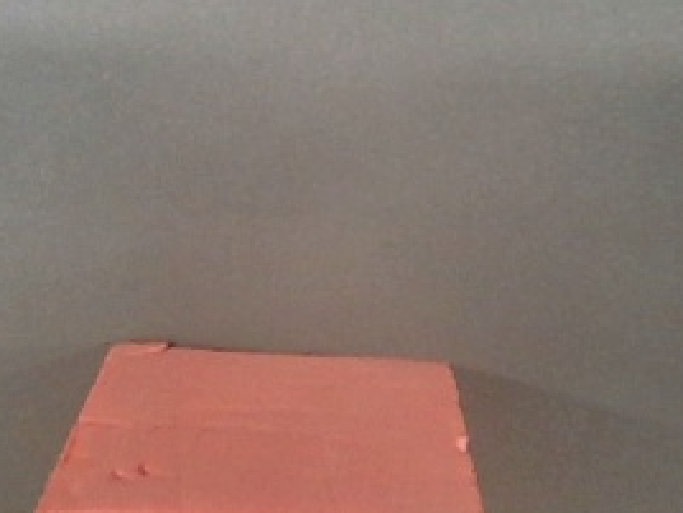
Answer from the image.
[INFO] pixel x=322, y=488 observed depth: 0.135 metres.
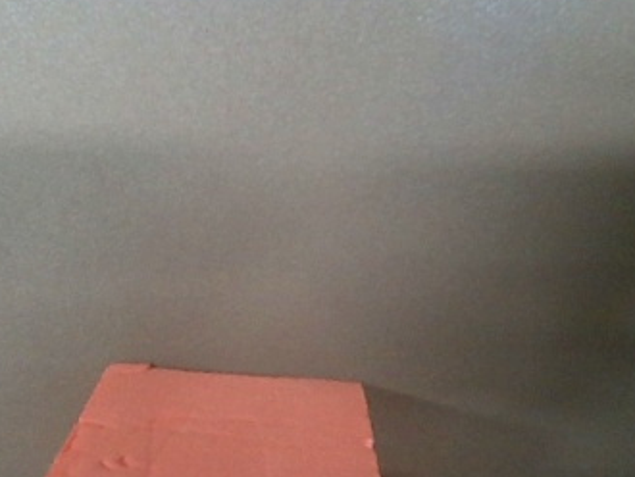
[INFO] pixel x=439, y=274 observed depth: 0.174 metres.
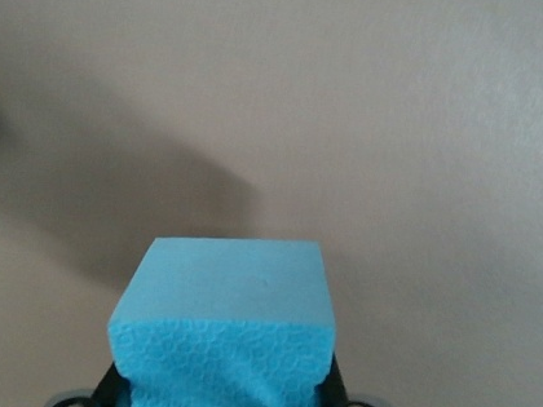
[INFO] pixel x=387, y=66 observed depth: 0.204 metres.
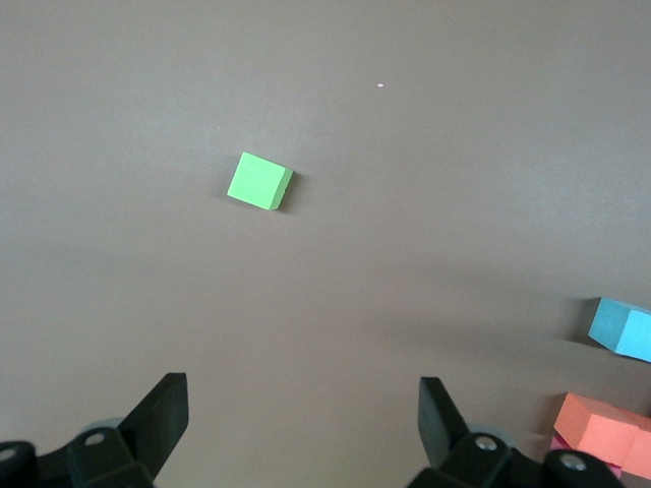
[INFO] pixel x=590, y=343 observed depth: 0.560 metres.
